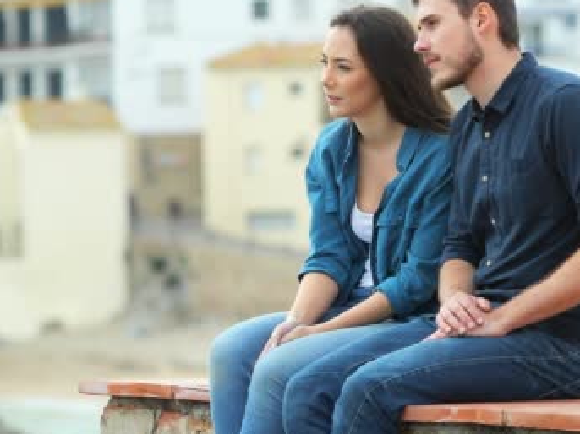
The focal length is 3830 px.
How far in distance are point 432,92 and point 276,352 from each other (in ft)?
3.17

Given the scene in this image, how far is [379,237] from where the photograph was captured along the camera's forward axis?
9827mm

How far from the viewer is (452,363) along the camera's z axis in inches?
353

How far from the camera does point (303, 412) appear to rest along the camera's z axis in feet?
29.7

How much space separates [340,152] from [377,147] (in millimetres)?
98

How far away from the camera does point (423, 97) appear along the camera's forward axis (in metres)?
9.91

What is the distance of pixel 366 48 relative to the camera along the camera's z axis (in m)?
9.89

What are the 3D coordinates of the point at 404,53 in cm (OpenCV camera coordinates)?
(30, -43, 993)

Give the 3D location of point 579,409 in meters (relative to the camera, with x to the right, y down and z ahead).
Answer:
(0.65, 0.44, 8.68)

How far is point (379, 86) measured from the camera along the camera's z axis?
9.91 metres

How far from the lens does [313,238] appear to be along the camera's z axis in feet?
32.7

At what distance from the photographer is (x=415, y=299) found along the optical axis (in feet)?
31.8

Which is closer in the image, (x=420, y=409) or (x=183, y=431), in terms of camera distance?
(x=420, y=409)

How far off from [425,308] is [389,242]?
0.65ft

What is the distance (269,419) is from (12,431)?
177 ft

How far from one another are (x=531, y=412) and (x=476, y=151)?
863 mm

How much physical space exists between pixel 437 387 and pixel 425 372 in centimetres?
6

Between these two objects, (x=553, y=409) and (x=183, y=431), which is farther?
(x=183, y=431)

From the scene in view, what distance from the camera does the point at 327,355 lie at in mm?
9200

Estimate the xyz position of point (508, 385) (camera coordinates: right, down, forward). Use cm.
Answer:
(51, 40, 897)
